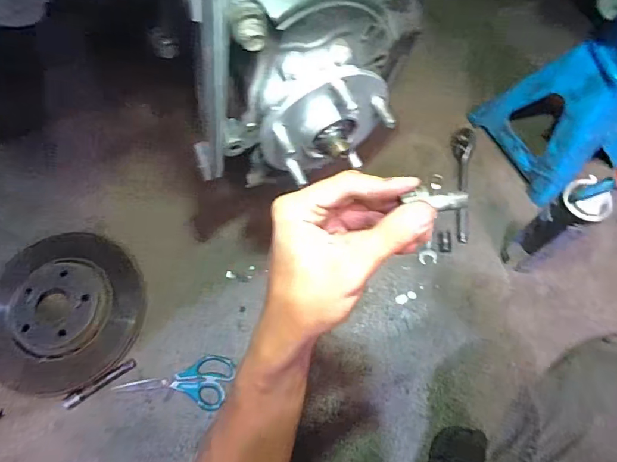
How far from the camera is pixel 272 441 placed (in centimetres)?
33.8

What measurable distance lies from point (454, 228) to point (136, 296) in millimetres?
608

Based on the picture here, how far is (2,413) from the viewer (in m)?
0.730

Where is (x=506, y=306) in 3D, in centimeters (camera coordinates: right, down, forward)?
(35.2, 13.4, 77.2)

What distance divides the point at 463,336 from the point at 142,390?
0.558m

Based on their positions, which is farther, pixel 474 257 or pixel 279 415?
pixel 474 257

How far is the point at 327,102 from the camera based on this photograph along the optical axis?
40.2cm

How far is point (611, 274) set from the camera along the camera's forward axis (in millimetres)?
799

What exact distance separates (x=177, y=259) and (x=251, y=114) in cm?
45.2

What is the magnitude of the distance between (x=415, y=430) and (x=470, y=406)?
0.099m

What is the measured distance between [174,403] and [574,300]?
72.0 centimetres

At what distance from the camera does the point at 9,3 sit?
537mm

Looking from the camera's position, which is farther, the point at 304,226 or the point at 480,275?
the point at 480,275

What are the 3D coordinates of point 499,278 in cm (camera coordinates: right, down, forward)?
(34.7, 8.7, 78.7)

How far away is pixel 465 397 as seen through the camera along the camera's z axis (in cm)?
71.5

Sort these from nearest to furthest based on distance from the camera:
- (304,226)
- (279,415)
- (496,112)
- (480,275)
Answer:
1. (304,226)
2. (279,415)
3. (480,275)
4. (496,112)

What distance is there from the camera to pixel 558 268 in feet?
2.591

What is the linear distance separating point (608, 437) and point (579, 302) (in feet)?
1.766

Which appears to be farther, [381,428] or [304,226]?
[381,428]

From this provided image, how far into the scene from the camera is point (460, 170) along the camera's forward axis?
33.92 inches

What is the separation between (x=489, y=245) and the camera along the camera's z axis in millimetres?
807

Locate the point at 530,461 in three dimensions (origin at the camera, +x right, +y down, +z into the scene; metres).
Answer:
(0.185, 0.191, 0.361)

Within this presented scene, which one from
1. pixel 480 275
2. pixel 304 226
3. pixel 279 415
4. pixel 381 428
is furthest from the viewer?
pixel 480 275
